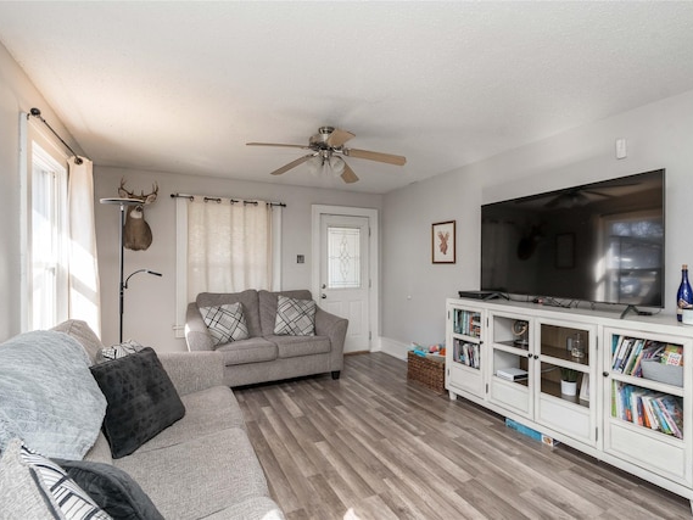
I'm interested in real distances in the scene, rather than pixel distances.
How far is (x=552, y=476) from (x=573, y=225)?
5.49 ft

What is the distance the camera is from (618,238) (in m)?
2.30

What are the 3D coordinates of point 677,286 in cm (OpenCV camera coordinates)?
(211, 17, 222)

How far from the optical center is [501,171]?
3438mm

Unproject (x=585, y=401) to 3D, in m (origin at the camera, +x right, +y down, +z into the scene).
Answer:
(1.61, 0.95, 2.37)

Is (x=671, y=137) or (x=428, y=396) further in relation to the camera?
(x=428, y=396)

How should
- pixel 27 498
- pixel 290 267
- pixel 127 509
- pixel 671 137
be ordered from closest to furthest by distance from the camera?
1. pixel 27 498
2. pixel 127 509
3. pixel 671 137
4. pixel 290 267

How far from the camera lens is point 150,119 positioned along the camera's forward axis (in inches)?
105

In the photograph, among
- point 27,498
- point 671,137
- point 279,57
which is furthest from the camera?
point 671,137

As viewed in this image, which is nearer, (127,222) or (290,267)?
(127,222)

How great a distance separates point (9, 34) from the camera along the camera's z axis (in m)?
1.69

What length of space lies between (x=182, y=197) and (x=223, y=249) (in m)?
0.74

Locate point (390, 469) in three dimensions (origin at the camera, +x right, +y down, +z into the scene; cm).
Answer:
(28, 131, 222)

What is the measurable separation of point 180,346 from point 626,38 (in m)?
4.63

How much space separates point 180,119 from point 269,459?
2.48 metres

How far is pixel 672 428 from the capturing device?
1911mm

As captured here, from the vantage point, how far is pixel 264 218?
457 centimetres

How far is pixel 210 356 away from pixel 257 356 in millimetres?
1157

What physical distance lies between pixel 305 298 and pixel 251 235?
1.04 meters

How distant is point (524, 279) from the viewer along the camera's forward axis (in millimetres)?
2962

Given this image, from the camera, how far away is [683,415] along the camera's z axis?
73.0 inches

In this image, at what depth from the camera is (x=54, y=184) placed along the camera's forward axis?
2728 millimetres

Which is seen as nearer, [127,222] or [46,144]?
[46,144]
